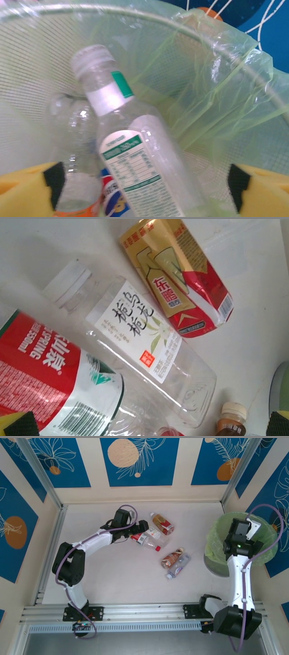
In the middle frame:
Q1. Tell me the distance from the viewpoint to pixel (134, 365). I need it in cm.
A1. 19.5

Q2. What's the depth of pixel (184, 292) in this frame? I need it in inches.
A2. 9.6

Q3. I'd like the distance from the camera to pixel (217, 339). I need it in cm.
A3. 34.7

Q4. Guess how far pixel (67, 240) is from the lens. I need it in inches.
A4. 8.9

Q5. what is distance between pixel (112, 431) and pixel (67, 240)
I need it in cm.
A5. 17.6

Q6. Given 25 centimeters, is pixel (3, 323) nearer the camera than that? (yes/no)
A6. yes

